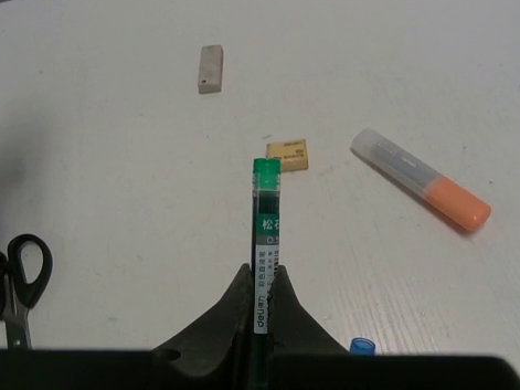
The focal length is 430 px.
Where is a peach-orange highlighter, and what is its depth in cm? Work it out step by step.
Pixel: (448, 197)
Edge pixels: (357, 135), (484, 222)
Apparent span = sqrt((484 - 357)^2 + (222 - 135)^2) = 154 px
Physical span: about 11.8 cm
Depth = focal length * physical span / apparent span = 430 * 11.8 / 154 = 32.9 cm
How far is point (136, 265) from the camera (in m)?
0.326
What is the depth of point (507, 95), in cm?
37.1
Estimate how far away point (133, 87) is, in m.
0.426
